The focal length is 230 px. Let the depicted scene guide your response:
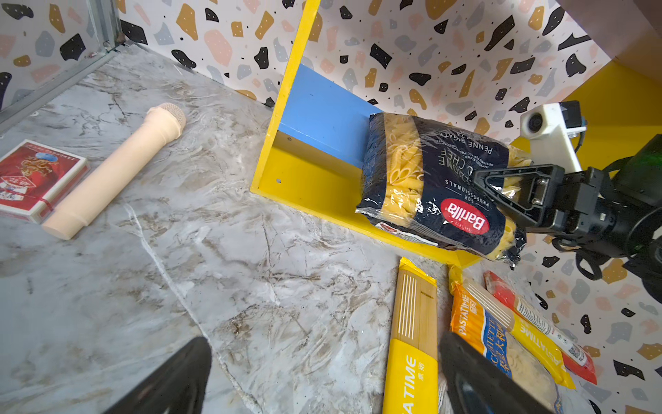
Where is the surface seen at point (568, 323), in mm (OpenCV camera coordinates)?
(660, 265, 634)

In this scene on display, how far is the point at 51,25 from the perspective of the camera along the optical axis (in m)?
0.381

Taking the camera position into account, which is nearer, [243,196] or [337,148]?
[337,148]

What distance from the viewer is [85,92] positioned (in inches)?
14.45

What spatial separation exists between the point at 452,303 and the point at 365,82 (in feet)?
1.653

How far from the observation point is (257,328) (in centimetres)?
29.5

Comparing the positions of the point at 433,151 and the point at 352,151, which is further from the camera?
the point at 352,151

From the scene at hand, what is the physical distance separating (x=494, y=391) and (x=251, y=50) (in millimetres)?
625

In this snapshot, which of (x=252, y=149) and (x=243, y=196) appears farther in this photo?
(x=252, y=149)

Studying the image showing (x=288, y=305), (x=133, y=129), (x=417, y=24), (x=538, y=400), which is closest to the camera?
(x=288, y=305)

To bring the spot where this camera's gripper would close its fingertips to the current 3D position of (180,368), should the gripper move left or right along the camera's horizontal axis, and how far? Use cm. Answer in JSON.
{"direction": "left", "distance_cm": 4.7}

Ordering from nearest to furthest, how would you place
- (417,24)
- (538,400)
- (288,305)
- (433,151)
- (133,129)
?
(433,151) < (288,305) < (133,129) < (538,400) < (417,24)

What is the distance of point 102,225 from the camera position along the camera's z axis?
282 millimetres

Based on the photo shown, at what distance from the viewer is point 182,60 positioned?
0.521m

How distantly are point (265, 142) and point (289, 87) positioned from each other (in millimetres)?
83

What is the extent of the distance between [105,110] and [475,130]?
80.9 centimetres

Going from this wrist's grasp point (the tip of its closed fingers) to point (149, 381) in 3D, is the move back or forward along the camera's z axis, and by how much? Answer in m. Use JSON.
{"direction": "back", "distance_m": 0.024}

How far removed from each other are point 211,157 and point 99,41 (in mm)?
347

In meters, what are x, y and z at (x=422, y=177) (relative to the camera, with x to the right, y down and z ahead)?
(0.095, -0.038, 0.231)

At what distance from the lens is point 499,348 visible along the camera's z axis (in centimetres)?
41.0

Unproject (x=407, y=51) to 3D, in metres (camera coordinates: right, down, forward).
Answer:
(0.177, -0.340, 0.508)

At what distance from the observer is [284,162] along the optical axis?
46.4cm

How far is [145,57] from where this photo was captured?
46.5 centimetres

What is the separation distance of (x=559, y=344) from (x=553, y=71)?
0.576m

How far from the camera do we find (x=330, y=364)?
12.36 inches

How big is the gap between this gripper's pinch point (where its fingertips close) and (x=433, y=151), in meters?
0.236

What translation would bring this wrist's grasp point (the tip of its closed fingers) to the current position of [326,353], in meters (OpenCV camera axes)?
(0.000, 0.121, 0.225)
